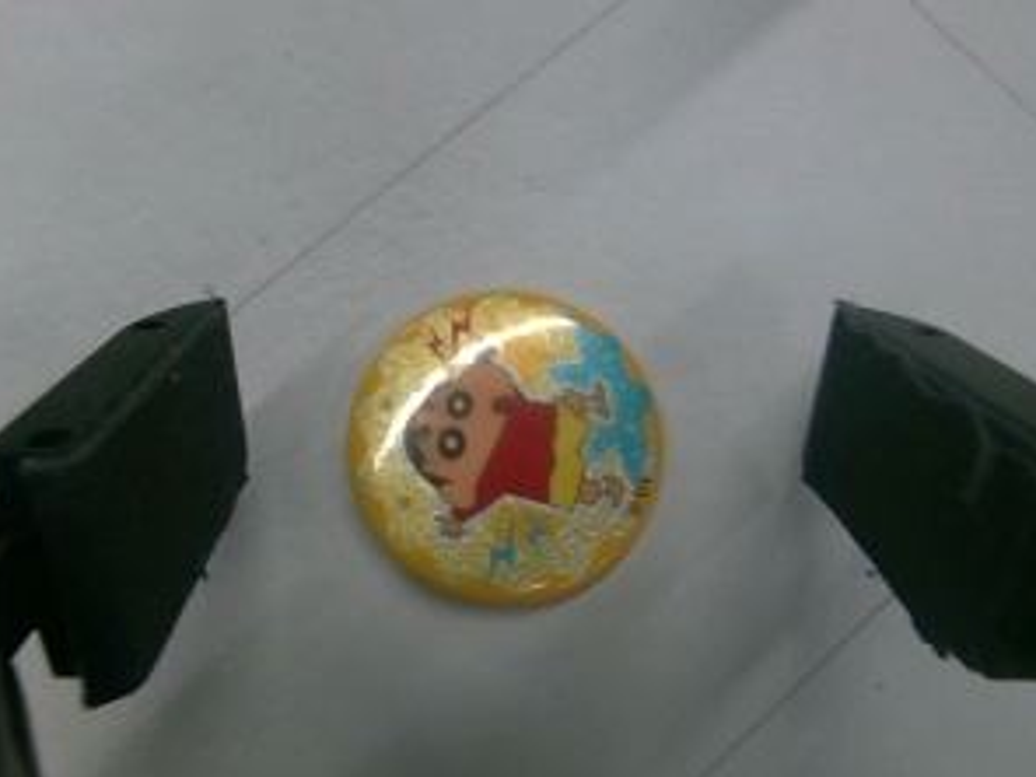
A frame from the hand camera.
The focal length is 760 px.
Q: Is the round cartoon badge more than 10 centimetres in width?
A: No.
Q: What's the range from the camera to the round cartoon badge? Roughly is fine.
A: About 11 centimetres from the camera.
